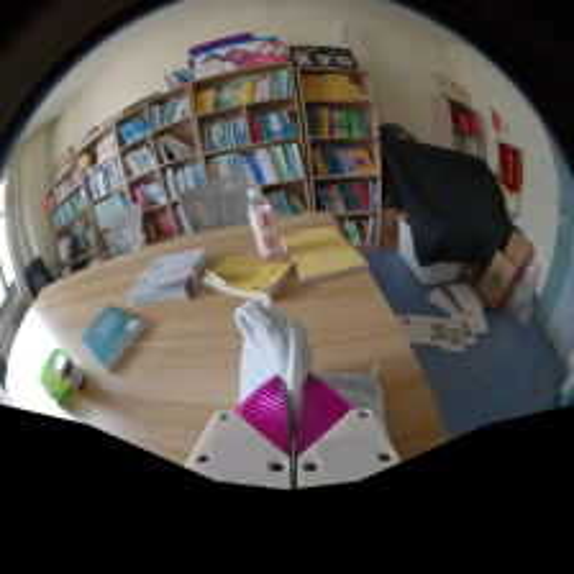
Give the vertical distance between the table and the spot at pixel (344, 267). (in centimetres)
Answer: 1.6 cm
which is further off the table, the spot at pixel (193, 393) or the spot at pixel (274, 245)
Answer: The spot at pixel (274, 245)
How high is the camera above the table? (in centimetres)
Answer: 32.8 cm
